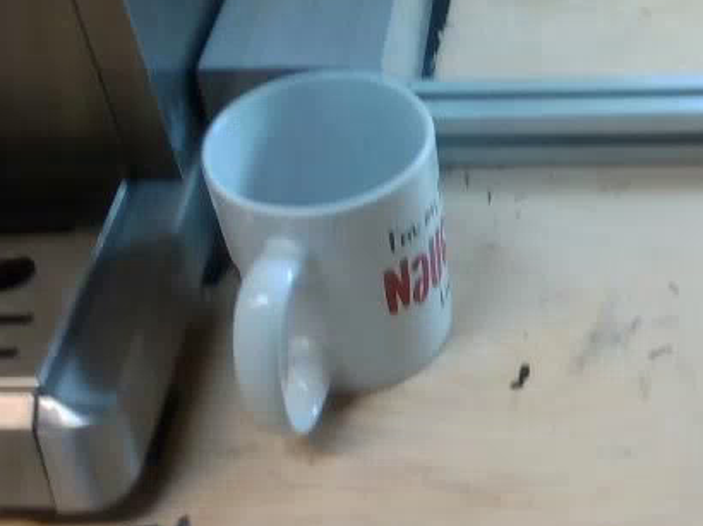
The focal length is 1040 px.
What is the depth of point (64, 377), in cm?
35.0
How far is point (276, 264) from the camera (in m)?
0.341
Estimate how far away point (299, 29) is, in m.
0.445
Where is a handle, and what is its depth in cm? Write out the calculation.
Location: (282, 370)
Edge pixels: (259, 255), (293, 432)
Span in the image = sqrt((293 - 259)^2 + (432 - 255)^2) = 180 px
Actual span ≈ 6.3 cm
Depth = focal length * actual span / span in the image = 1040 * 6.3 / 180 = 36.4 cm
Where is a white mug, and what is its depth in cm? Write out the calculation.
Location: (319, 158)
Edge pixels: (306, 72), (356, 389)
Span in the image = sqrt((356 - 306)^2 + (389 - 72)^2) = 321 px
Actual span ≈ 12.1 cm
Depth = focal length * actual span / span in the image = 1040 * 12.1 / 321 = 39.2 cm
